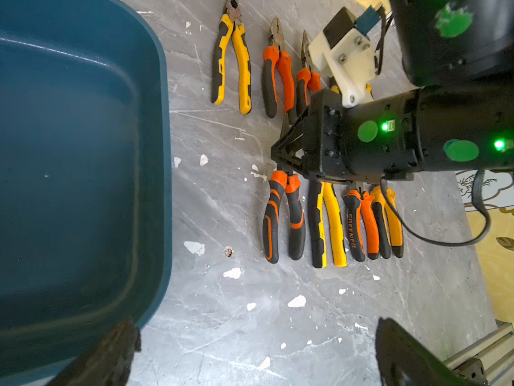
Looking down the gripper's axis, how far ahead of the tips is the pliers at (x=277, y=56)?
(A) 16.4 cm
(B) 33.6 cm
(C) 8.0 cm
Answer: B
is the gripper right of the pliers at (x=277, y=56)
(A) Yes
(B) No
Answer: B
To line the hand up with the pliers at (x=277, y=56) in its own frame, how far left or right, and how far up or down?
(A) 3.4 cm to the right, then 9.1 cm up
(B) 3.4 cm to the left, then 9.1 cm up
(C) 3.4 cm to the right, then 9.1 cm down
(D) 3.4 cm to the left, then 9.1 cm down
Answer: A
